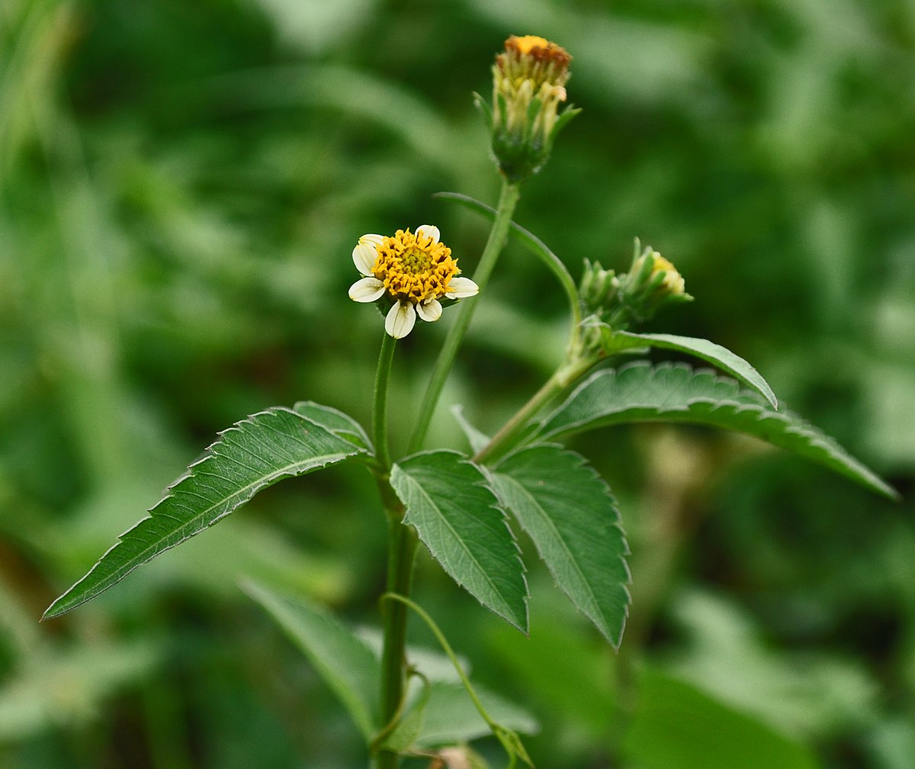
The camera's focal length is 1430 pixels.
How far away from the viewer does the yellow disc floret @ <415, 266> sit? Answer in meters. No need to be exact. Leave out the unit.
0.15
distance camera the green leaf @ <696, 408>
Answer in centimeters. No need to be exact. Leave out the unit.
15
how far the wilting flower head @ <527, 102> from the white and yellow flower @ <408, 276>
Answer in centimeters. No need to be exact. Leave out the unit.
3
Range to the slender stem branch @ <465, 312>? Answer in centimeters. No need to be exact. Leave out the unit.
16
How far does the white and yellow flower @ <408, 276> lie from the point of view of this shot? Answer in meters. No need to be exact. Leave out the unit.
0.15
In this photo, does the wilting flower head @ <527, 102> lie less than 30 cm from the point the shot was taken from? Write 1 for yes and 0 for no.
1
